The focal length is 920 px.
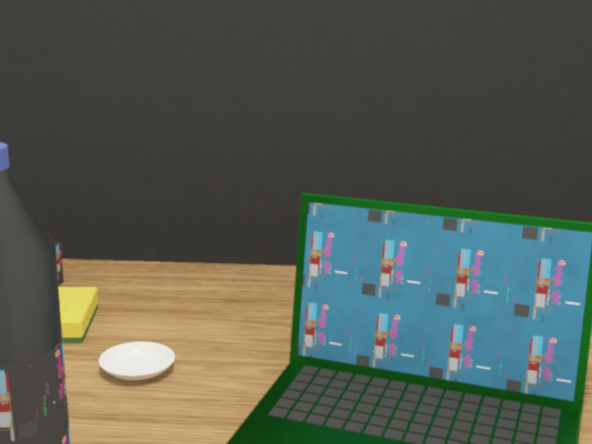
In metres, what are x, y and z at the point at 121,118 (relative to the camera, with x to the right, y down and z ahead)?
(-0.261, -0.155, 1.371)

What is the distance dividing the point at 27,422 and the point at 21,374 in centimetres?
4.1

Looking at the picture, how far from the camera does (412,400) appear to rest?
3.038 ft

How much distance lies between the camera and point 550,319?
35.93 inches

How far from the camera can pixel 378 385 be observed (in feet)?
3.131

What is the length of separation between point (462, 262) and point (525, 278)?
6.3 cm

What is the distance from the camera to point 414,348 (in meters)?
0.959

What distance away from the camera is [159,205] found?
141.0cm

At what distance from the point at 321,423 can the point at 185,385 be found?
6.73 inches

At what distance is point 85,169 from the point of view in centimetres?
139.9

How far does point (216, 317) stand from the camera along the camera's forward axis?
1.143 m

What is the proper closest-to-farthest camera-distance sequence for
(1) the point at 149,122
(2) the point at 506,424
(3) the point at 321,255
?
(2) the point at 506,424
(3) the point at 321,255
(1) the point at 149,122

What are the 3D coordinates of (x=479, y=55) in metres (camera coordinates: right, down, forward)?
(0.259, -0.235, 1.316)

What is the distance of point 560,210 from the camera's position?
137.9 cm

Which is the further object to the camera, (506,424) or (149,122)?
(149,122)

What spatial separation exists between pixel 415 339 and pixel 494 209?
480 mm
